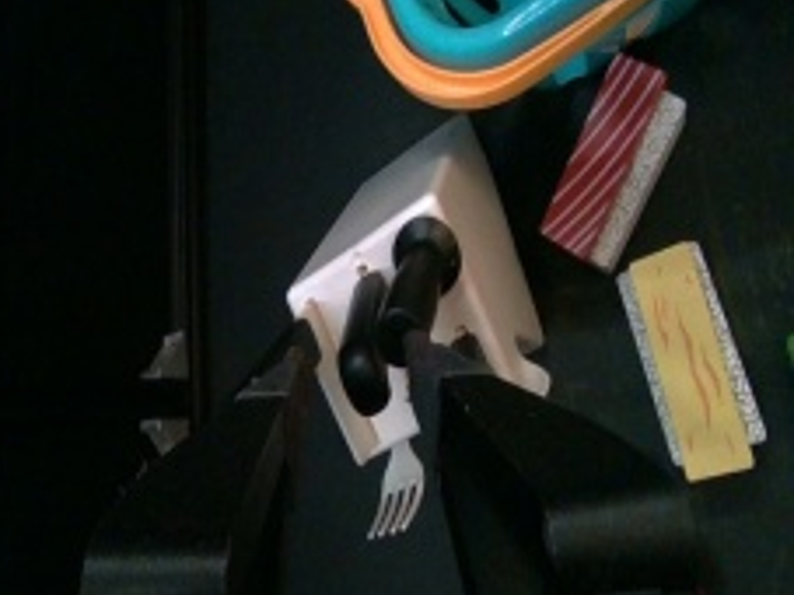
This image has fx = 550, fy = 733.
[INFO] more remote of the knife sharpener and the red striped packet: the red striped packet
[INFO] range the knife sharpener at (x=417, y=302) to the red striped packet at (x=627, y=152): 0.160 m
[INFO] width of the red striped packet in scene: 0.039 m
